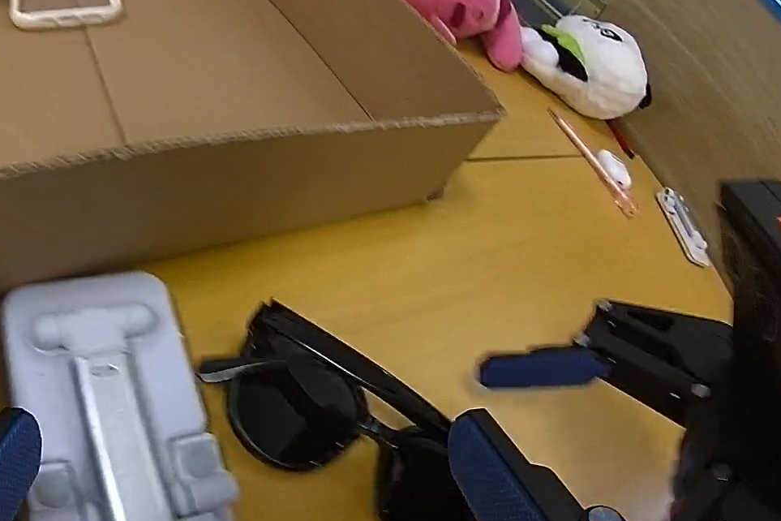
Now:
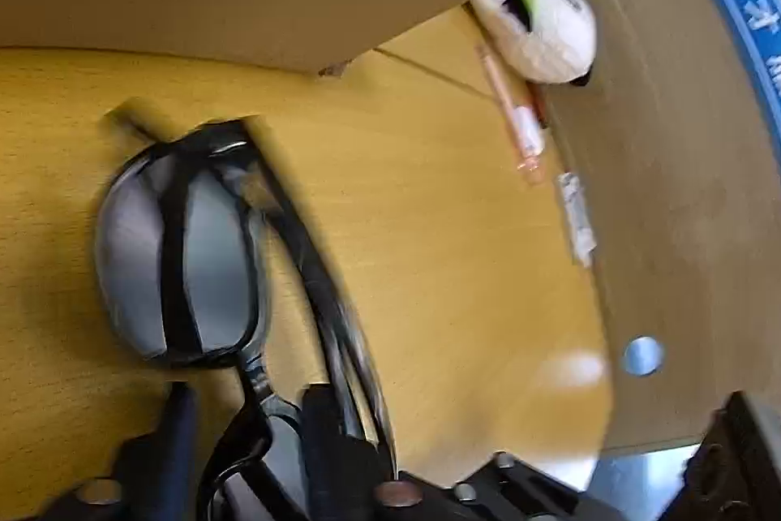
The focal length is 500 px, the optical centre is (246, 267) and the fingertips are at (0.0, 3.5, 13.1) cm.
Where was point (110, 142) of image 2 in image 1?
[312, 292]
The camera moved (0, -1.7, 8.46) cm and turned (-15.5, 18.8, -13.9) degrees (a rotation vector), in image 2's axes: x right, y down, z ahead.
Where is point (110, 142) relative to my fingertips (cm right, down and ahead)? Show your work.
Match in image 1: (312, 292)
Lens distortion: too large to triangulate
Depth ≈ 13.2 cm
Right of the camera ≈ -3.7 cm
Down from the camera ≈ -3.5 cm
Offset = (right, down, depth) - fingertips = (-3.7, -3.5, 13.2) - (0.0, 3.5, 13.1) = (-3.7, -7.0, 0.1) cm
Between the fingers? no
